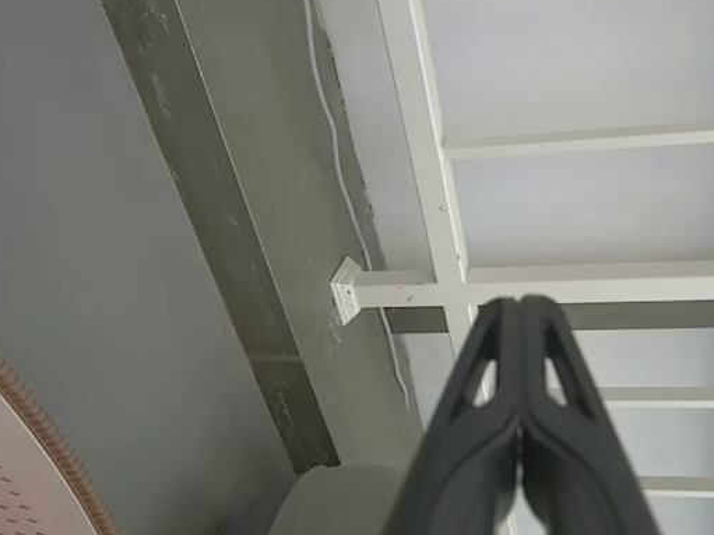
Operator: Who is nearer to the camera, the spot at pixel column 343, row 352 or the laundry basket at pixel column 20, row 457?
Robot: laundry basket at pixel column 20, row 457
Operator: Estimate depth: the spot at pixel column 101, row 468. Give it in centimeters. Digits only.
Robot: 65.2
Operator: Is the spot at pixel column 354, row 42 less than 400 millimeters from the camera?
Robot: Nope.
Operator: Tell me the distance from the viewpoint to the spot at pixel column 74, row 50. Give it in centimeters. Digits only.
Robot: 64.7
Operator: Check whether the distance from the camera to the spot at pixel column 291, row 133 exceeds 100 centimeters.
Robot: Nope.
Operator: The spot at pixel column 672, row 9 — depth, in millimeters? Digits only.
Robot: 838
